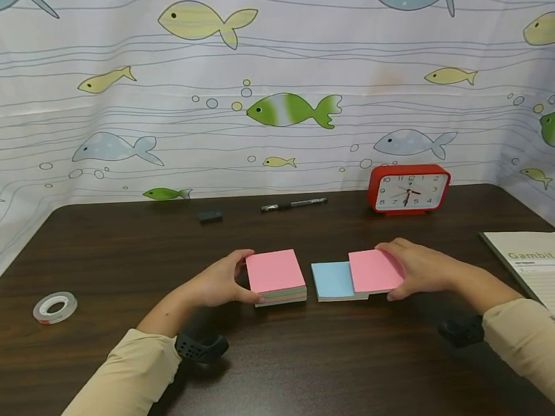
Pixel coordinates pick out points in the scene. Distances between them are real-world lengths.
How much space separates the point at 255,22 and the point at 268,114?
0.160 meters

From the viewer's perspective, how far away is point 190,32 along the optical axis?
488 mm

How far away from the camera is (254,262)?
0.481 m

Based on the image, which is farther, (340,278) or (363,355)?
(340,278)

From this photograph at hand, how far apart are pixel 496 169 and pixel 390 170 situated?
12.22 inches

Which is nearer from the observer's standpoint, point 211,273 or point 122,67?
point 211,273

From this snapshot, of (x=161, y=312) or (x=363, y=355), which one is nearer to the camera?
(x=161, y=312)

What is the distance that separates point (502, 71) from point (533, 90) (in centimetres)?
10.0

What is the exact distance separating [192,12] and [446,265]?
52.3 cm

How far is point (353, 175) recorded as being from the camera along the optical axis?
2.385 feet

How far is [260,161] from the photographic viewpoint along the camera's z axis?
2.199ft

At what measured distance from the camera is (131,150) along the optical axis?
608 millimetres

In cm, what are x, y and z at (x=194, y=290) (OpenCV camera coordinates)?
(-9.9, 10.9, 38.6)

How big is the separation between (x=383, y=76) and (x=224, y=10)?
0.289 m

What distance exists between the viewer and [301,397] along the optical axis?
36.4 cm

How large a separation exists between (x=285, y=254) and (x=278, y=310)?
0.297 feet

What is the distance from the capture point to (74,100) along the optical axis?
515 mm

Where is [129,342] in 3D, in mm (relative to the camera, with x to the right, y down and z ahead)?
(-156, 157, 338)

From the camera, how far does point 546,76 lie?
1.974ft

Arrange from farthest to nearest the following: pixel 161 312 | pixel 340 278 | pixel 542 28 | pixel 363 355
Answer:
pixel 542 28 → pixel 340 278 → pixel 363 355 → pixel 161 312

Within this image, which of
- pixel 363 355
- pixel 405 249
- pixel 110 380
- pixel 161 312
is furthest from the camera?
pixel 405 249

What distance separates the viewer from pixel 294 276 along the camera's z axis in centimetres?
47.2

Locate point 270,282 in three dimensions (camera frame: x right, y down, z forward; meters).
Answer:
(-0.009, 0.115, 0.447)
